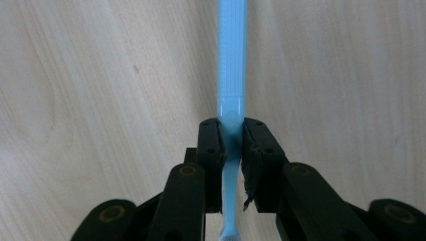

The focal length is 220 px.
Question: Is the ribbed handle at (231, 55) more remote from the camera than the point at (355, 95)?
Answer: No.

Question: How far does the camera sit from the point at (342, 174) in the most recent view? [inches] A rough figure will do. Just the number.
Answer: 5

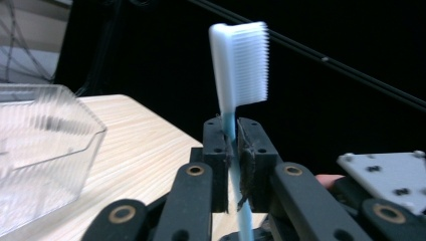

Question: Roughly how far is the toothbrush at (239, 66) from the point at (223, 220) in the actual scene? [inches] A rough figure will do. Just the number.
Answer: 13

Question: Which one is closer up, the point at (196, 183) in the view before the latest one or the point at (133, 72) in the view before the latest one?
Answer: point at (196, 183) in the view before the latest one

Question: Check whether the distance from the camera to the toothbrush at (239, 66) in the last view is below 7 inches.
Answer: Yes.

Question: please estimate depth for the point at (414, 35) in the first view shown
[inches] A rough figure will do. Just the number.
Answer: 5

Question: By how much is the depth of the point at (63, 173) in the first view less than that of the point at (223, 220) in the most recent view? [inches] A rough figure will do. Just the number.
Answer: 9

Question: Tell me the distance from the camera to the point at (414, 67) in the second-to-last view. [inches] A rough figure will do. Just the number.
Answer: 5

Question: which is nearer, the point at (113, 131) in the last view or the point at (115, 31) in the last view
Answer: point at (113, 131) in the last view

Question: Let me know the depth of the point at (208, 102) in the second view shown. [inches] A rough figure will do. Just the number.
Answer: 40

